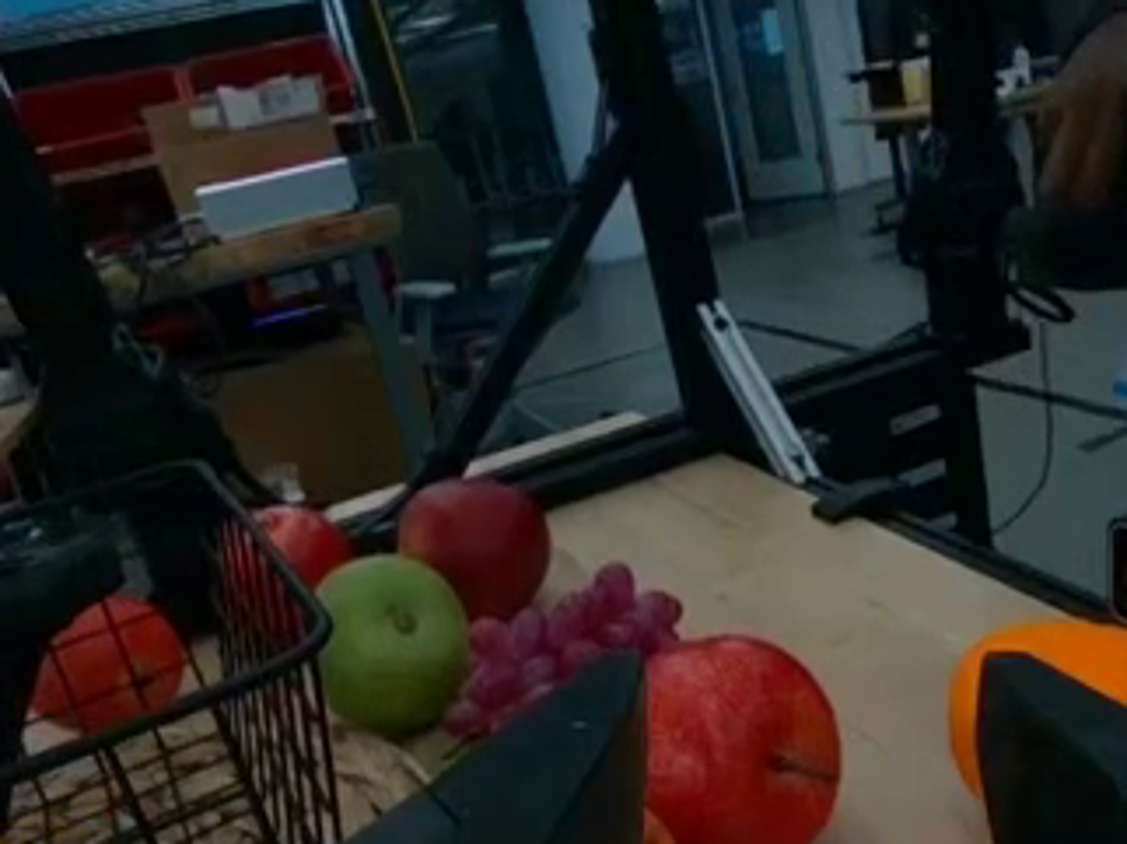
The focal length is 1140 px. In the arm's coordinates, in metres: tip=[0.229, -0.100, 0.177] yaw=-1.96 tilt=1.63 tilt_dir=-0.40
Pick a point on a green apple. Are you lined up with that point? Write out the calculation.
Green apple: pixel (397, 649)
Going straight down, the gripper lands: below the image
Offset right in the image ≈ -0.184 m
Offset up in the image ≈ 0.368 m
Image right, in the arm's axes = (cos(yaw), sin(yaw)) = (cos(-1.96), sin(-1.96)) = (-0.379, -0.925)
Image up, in the arm's axes = (-sin(yaw), cos(yaw)) = (0.925, -0.379)
Move = offset right × image right + offset up × image up = -0.184 × (-0.379, -0.925) + 0.368 × (0.925, -0.379) = (0.410, 0.031) m
New position = tip + move = (0.229, -0.100) + (0.410, 0.031) = (0.639, -0.069) m
Distance to move = √(0.410² + 0.031²) = 0.411 m
Lined up (within 0.02 m)? 0.411 ≥ 0.02, so no
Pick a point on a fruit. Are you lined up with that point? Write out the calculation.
Fruit: pixel (740, 782)
Going straight down, the gripper lands: below the image
Offset right in the image ≈ -0.032 m
Offset up in the image ≈ 0.217 m
Image right, in the arm's axes = (cos(yaw), sin(yaw)) = (cos(-1.96), sin(-1.96)) = (-0.379, -0.925)
Image up, in the arm's axes = (-sin(yaw), cos(yaw)) = (0.925, -0.379)
Move = offset right × image right + offset up × image up = -0.032 × (-0.379, -0.925) + 0.217 × (0.925, -0.379) = (0.213, -0.053) m
New position = tip + move = (0.229, -0.100) + (0.213, -0.053) = (0.442, -0.153) m
Distance to move = √(0.213² + (-0.053)²) = 0.219 m
Lined up (within 0.02 m)? 0.219 ≥ 0.02, so no
